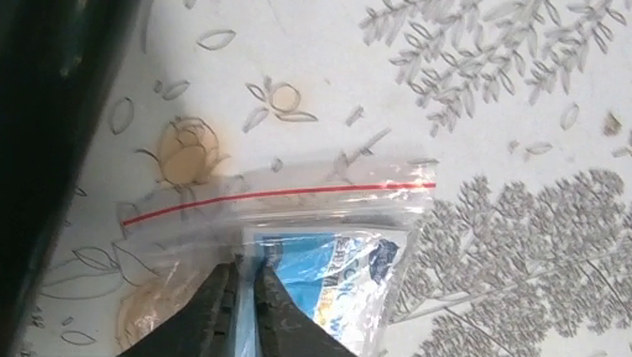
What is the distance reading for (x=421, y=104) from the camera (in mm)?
153

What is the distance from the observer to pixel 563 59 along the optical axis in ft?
0.524

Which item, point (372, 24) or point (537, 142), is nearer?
point (372, 24)

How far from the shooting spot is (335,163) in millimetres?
153

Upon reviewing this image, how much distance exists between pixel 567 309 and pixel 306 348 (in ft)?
0.481

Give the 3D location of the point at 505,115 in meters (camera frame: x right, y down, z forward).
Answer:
(0.054, -0.018, 0.161)

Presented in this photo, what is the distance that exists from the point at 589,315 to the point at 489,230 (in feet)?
0.202

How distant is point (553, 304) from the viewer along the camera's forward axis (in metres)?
0.196

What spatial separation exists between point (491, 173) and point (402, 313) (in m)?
0.053

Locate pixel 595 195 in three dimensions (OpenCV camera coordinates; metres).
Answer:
(0.089, 0.006, 0.182)

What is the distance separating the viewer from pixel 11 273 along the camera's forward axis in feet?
0.350

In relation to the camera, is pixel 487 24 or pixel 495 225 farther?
pixel 495 225

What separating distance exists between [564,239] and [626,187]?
25 mm

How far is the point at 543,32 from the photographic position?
155 mm

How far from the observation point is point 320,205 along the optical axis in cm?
15.6

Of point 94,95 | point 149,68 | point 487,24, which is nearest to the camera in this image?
point 94,95

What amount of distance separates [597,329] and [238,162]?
15.2 centimetres

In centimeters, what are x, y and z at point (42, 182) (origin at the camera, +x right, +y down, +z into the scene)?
(-5.6, 0.1, 10.3)

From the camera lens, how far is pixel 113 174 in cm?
13.6

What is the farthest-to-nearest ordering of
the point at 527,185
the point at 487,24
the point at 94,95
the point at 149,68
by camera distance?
1. the point at 527,185
2. the point at 487,24
3. the point at 149,68
4. the point at 94,95

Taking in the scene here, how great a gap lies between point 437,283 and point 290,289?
0.172 ft

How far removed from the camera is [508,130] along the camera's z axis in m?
0.164

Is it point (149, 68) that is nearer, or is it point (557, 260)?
point (149, 68)
